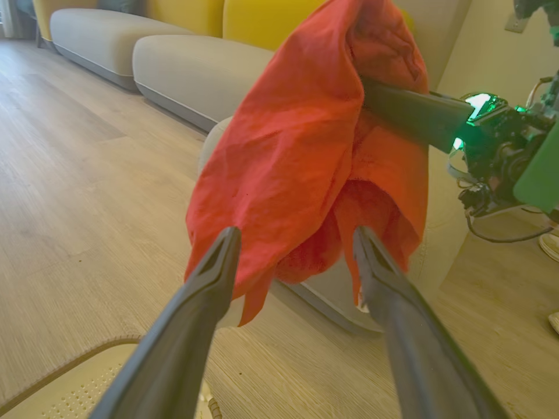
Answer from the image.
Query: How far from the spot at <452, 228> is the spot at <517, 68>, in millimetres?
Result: 1612
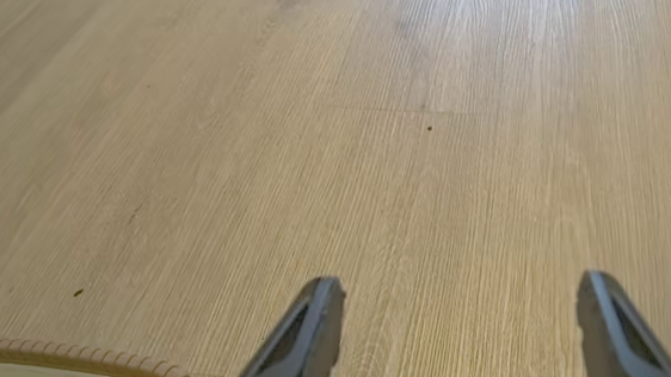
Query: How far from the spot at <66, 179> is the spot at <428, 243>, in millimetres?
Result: 384
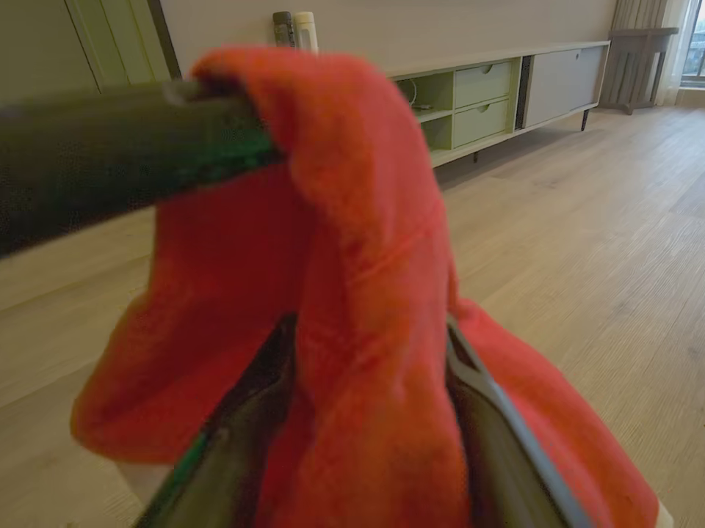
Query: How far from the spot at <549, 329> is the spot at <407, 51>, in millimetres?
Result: 1473
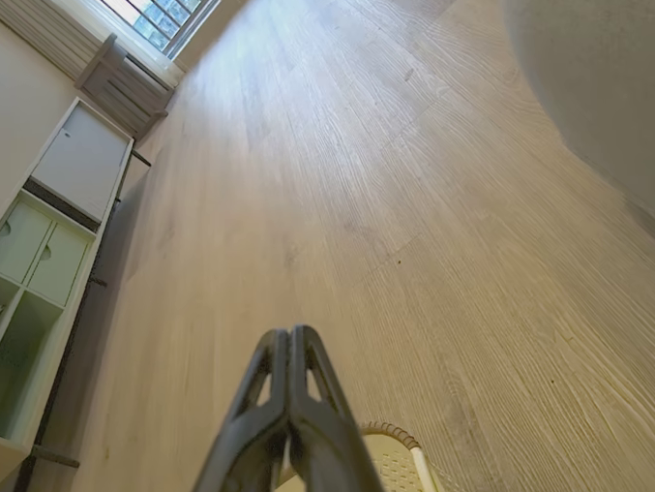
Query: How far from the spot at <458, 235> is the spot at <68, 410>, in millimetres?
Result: 1504
